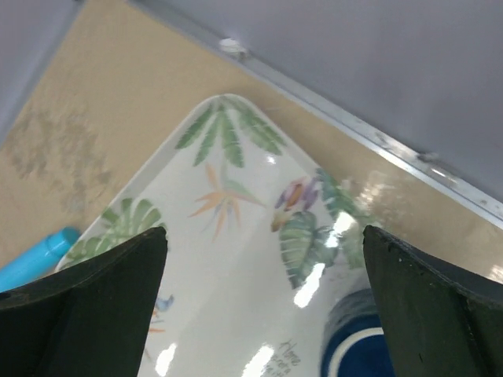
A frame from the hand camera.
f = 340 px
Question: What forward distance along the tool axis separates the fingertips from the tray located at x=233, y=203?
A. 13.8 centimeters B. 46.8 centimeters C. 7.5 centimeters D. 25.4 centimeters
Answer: A

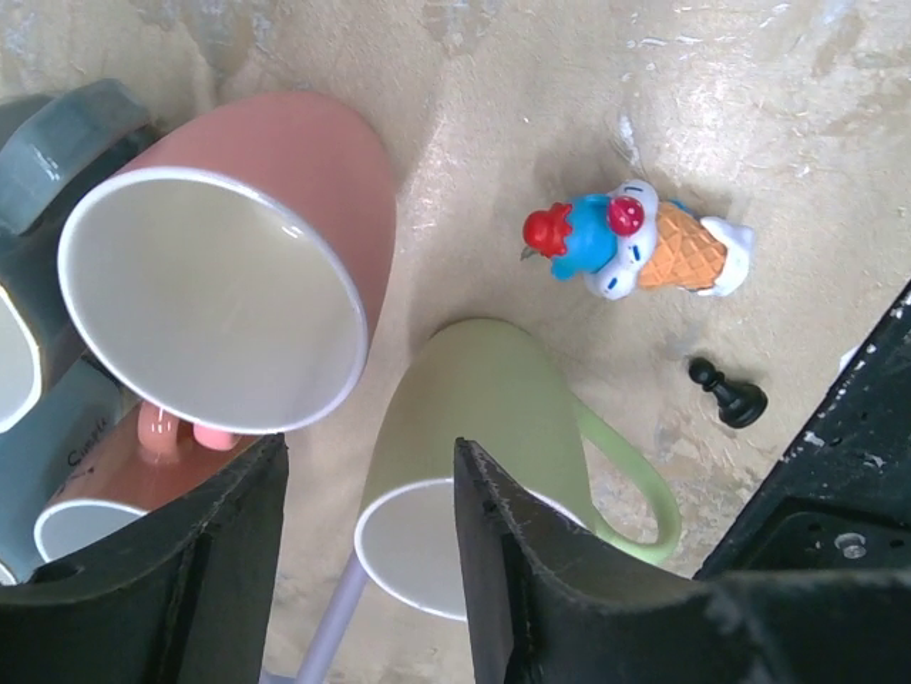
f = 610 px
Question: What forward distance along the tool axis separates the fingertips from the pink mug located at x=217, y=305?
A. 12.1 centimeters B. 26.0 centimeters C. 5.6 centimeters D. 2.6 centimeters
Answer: C

